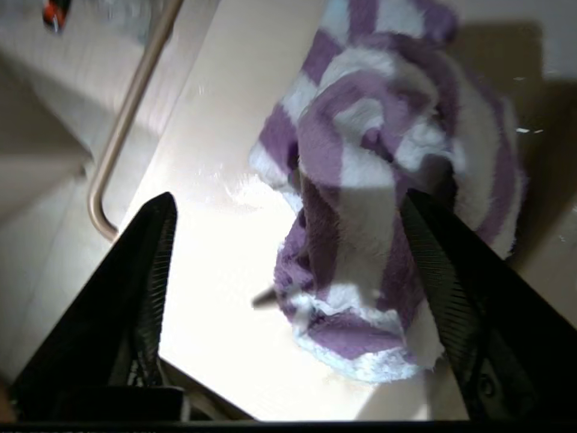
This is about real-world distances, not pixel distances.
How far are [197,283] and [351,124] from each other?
0.160m

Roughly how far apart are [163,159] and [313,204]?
0.126 meters

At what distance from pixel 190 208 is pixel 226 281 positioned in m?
0.057

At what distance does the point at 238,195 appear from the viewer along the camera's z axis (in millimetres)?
264

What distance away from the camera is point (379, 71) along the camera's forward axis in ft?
0.532

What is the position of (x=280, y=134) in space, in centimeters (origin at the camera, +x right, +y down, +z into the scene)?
(-0.5, -4.9, 23.6)

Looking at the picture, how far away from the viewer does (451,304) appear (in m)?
0.094

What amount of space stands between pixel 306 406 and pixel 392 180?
0.177m

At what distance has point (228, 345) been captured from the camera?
0.895 feet

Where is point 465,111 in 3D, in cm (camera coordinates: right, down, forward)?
(7.0, -4.2, 16.3)

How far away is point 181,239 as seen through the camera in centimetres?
27.1

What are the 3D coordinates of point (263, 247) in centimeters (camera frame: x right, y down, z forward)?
(-1.7, 2.1, 26.5)

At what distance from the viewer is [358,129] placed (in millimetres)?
175

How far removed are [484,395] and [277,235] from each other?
18.9 cm

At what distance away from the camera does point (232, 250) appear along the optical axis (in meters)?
0.267

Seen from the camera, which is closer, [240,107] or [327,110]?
[327,110]

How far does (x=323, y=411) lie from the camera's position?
0.268 meters

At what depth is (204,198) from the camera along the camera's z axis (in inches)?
10.48

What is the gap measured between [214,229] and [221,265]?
2.6cm

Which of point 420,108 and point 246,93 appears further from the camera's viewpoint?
point 246,93
